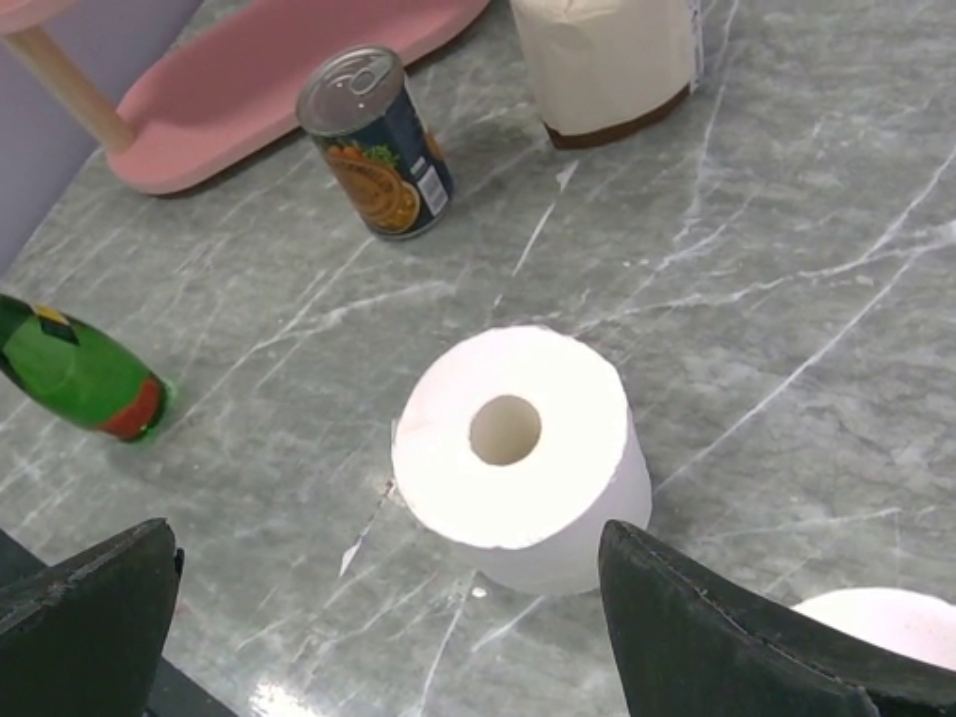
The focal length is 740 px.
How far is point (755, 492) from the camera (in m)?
0.387
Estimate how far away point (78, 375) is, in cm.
49.4
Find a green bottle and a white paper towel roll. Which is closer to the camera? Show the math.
Green bottle: pixel (81, 375), depth ≈ 49.6 cm
White paper towel roll: pixel (516, 446), depth ≈ 34.8 cm
Depths: 34.8 < 49.6
Closer: white paper towel roll
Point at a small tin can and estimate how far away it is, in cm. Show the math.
Pixel: (356, 111)
Opposite edges: (333, 59), (420, 233)
Apparent span = sqrt((420 - 333)^2 + (233 - 59)^2) = 195 px
Physical span ≈ 12.6 cm
Distance = focal length * physical span / apparent span = 740 * 12.6 / 195 = 47.8 cm
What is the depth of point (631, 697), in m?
0.128
